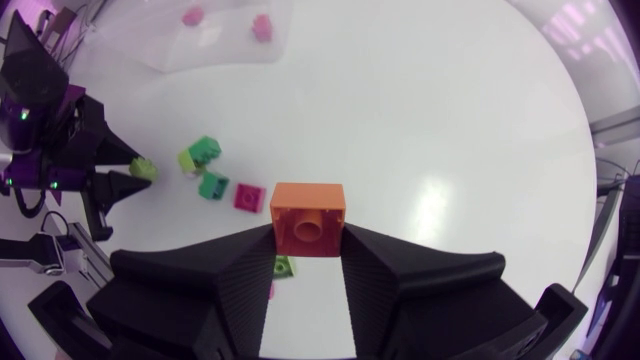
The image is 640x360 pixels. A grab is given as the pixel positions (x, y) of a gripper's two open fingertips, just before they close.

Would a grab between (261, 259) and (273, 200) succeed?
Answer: No

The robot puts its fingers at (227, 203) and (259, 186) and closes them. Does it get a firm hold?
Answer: No

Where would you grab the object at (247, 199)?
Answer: [[233, 193], [274, 202]]

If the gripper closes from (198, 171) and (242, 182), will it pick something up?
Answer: No

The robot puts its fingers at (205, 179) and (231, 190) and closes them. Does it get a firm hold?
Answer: Yes

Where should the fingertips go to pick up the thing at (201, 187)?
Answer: [[197, 180], [240, 190]]

